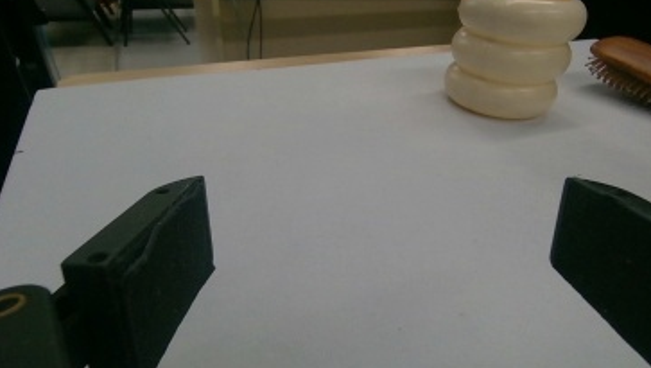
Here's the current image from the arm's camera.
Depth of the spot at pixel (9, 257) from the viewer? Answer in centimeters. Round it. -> 19 centimeters
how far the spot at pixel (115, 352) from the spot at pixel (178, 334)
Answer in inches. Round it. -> 4 inches
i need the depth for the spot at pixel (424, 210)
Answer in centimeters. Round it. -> 23 centimeters
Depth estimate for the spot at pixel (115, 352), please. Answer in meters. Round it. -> 0.06 meters
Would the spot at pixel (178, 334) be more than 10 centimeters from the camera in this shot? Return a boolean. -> True
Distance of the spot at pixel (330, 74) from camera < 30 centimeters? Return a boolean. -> False
